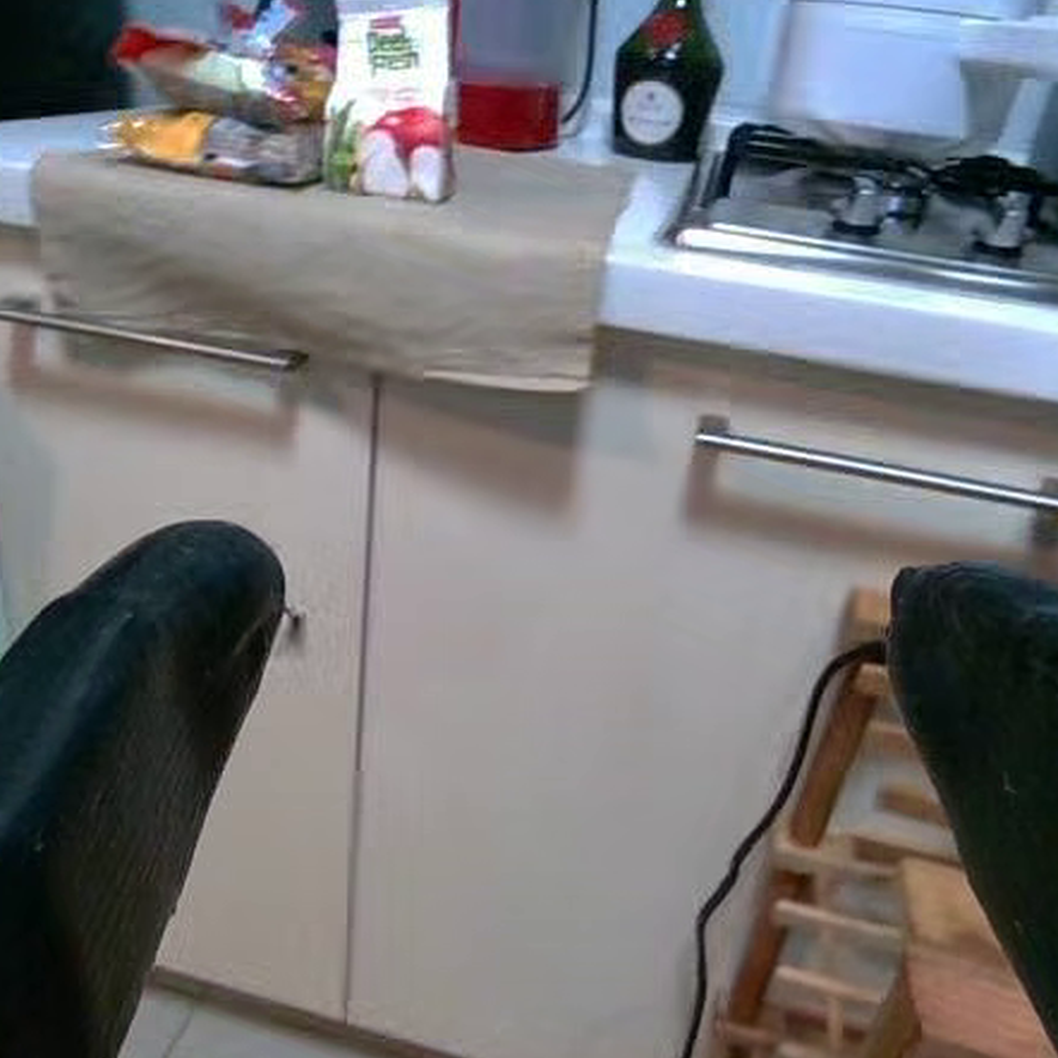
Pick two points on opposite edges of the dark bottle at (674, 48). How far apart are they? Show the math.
True span ~ 9.0 cm
Endpoints: (622, 46), (720, 50)
Span in the image = sqrt((720 - 622)**2 + (50 - 46)**2) = 98 px
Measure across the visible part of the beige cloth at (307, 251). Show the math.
True span ~ 32.8 cm
Endpoints: (36, 226), (601, 280)
Span in the image = sqrt((601 - 36)**2 + (280 - 226)**2) = 568 px
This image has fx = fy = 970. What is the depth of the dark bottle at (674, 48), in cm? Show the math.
Depth = focal length * true span / span in the image = 970 * 9.0 / 98 = 89.1 cm
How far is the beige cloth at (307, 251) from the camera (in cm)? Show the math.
Depth = focal length * true span / span in the image = 970 * 32.8 / 568 = 56.0 cm
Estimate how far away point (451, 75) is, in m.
0.580
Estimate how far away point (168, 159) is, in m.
0.559
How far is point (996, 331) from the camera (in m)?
0.467
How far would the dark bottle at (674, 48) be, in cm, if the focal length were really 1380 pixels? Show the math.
Depth = focal length * true span / span in the image = 1380 * 9.0 / 98 = 126.7 cm
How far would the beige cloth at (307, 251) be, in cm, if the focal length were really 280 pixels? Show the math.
Depth = focal length * true span / span in the image = 280 * 32.8 / 568 = 16.2 cm
